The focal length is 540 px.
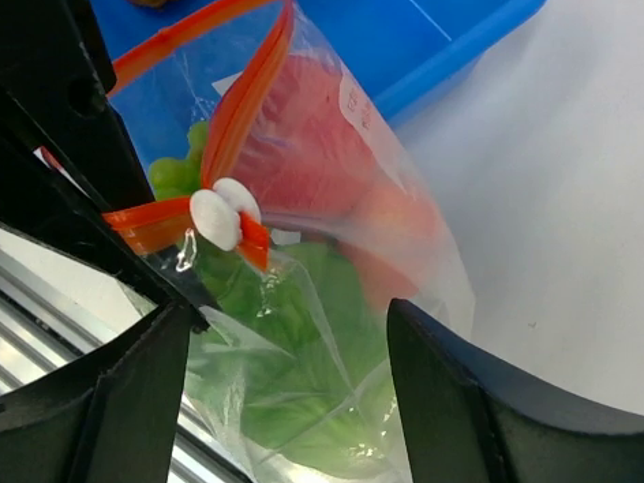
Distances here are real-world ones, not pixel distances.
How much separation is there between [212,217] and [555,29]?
0.442 meters

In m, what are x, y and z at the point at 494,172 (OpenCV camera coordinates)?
(0.141, -0.056, 0.445)

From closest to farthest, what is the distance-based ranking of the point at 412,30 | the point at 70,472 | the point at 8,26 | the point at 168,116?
the point at 70,472
the point at 8,26
the point at 168,116
the point at 412,30

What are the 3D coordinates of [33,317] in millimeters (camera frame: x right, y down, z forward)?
(-264, 69, 473)

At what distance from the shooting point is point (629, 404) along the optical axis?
1.306 ft

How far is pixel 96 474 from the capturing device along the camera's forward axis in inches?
3.02

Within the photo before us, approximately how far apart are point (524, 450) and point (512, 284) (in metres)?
0.383

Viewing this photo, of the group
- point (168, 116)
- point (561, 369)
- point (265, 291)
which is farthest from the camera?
point (561, 369)

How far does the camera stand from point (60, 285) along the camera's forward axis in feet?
1.561

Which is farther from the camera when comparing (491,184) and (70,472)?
(491,184)

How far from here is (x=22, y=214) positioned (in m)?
0.114

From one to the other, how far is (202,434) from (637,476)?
42.9 cm

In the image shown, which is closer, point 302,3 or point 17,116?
point 17,116

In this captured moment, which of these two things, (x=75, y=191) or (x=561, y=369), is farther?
(x=561, y=369)

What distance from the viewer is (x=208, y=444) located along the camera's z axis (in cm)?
43.2

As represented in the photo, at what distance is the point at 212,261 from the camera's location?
148 millimetres

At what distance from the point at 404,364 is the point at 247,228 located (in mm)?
50

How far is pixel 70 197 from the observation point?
0.119 metres

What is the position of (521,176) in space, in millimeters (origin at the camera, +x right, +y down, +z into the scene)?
(162, -53, 441)

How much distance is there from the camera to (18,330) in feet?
1.547

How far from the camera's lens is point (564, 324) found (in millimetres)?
415

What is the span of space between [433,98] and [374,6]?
0.106 metres

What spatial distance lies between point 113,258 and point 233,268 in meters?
0.034
